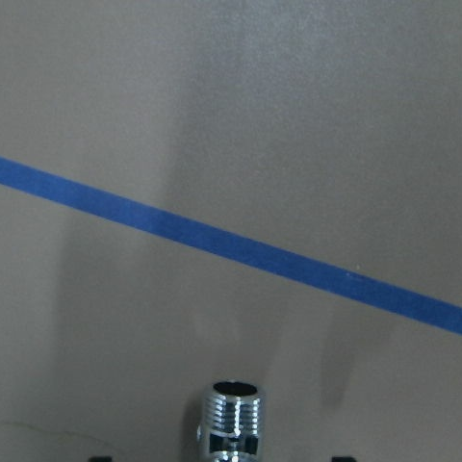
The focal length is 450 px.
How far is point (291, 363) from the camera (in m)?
0.170
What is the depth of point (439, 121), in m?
0.165
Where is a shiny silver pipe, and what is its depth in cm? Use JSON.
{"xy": [237, 419], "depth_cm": 13.8}
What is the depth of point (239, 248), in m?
0.169
